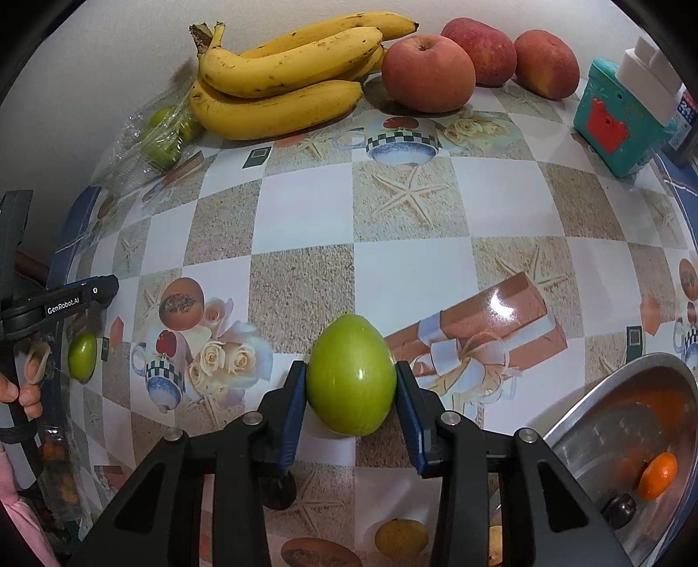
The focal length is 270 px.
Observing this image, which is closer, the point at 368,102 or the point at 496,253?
the point at 496,253

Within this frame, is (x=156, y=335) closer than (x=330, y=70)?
No

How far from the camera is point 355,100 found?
16.6 cm

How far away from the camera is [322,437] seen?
13.0 centimetres

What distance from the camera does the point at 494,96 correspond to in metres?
0.163

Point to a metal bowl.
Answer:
(611,406)

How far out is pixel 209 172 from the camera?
0.660 feet

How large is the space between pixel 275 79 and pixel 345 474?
0.876 ft

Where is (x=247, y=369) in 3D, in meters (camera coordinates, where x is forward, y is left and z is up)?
(0.148, 0.060, -0.041)

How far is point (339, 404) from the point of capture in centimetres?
10.0

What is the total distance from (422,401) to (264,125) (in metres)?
0.220

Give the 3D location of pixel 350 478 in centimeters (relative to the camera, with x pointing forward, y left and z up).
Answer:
(12.1, -0.2, -9.6)

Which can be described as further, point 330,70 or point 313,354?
point 330,70

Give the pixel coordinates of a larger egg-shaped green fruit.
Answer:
[351, 384]

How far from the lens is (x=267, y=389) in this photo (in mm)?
143

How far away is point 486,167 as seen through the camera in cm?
14.5

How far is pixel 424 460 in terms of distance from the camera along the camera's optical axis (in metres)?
0.066

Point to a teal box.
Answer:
(620, 122)

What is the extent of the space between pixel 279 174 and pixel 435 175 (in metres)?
0.109

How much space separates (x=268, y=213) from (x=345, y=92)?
0.112 metres
